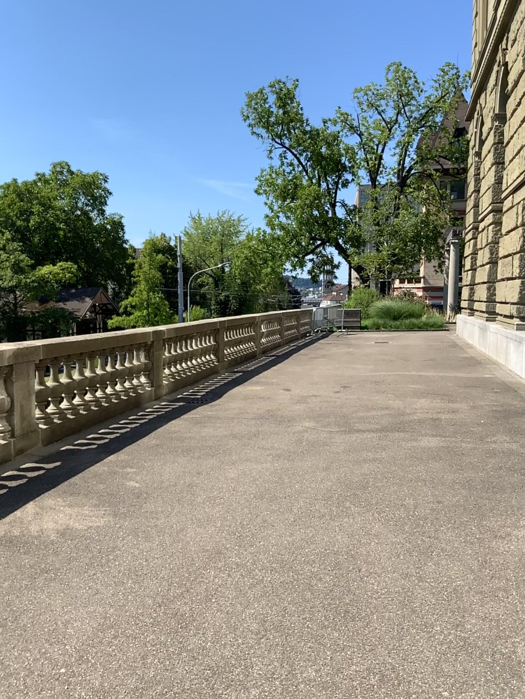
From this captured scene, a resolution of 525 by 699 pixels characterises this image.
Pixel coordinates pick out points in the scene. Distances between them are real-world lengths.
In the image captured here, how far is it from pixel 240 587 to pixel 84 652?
82 cm

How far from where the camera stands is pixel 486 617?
266cm

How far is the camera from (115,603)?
2826 mm

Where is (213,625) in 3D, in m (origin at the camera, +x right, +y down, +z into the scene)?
(-0.21, 1.26, 2.61)

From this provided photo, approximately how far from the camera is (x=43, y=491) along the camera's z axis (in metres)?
4.71

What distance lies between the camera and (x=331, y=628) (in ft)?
8.43

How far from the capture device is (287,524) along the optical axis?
3758 millimetres

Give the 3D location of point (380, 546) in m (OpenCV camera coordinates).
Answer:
(0.69, 1.20, 3.42)

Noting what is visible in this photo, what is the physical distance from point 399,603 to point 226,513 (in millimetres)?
1474

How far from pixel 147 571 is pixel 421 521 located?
5.76ft

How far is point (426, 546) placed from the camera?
3.39 meters

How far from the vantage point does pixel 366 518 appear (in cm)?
384

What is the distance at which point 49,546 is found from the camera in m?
3.55

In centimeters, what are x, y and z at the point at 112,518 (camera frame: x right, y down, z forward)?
(-100, 119, 393)

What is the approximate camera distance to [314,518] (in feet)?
12.7
